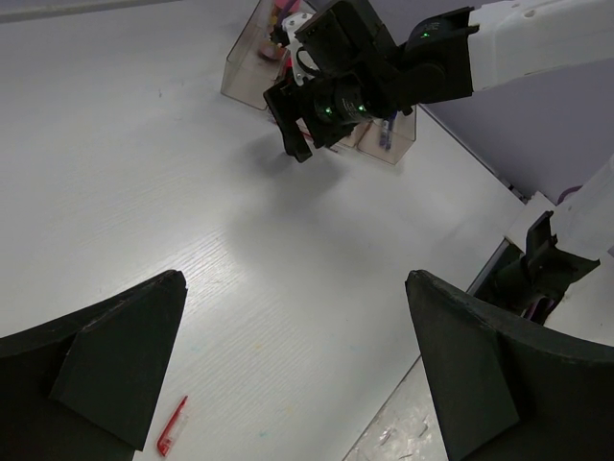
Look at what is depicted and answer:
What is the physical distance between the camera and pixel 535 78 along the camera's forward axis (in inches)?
25.85

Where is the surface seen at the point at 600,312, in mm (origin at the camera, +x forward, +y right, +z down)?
(636, 498, 131)

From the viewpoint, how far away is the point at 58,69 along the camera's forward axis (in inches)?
19.44

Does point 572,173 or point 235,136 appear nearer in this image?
point 235,136

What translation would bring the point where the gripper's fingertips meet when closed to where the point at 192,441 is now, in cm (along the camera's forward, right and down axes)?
(18.9, -10.1, 17.1)

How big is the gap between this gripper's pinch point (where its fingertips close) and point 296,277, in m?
0.317

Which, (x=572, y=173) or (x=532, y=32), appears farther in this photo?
(x=572, y=173)

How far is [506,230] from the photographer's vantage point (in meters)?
0.661

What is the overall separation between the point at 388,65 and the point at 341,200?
0.761ft

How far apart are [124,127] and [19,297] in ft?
0.801

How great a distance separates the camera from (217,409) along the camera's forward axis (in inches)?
14.13

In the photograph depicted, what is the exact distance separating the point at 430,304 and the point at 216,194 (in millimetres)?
401

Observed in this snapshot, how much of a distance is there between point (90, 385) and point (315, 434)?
1.121ft

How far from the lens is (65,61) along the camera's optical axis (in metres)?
0.505

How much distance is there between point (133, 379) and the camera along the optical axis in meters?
0.107

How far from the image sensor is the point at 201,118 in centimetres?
54.0

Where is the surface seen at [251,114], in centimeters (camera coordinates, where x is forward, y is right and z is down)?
(58.1, -9.0, -18.8)

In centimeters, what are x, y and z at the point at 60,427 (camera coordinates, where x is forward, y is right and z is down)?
(7.7, -5.2, 4.0)

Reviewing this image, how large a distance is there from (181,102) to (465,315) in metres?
0.545

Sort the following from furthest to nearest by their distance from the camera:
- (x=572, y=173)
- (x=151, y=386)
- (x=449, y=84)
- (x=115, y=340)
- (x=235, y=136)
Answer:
(x=572, y=173) > (x=235, y=136) > (x=449, y=84) > (x=151, y=386) > (x=115, y=340)

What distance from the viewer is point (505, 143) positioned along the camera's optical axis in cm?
74.5

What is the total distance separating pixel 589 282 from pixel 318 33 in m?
0.649

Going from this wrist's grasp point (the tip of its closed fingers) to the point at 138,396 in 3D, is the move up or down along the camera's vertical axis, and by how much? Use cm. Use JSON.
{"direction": "down", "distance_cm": 3.1}

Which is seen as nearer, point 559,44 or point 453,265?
point 559,44

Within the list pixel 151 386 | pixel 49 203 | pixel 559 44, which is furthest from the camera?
pixel 49 203

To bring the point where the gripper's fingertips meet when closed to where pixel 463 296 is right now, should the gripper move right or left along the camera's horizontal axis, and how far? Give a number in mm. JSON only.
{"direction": "right", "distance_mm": 51}

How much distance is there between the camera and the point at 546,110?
67.0 centimetres
